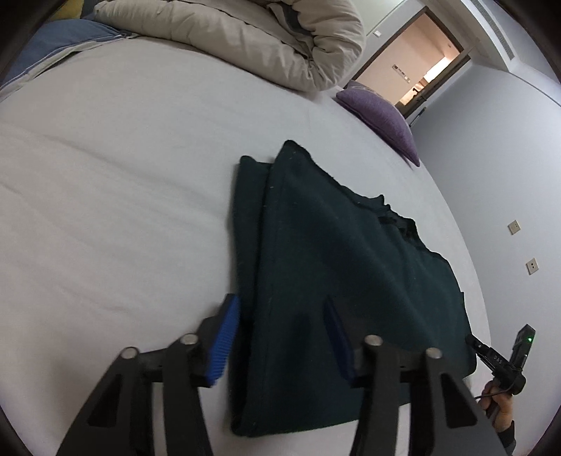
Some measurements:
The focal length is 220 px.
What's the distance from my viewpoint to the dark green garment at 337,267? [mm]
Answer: about 140 mm
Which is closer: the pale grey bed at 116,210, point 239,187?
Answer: the pale grey bed at 116,210
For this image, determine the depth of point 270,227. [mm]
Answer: about 126 mm
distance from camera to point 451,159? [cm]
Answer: about 136.8 cm
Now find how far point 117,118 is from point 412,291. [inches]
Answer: about 12.2 in
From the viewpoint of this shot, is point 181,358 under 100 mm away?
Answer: yes
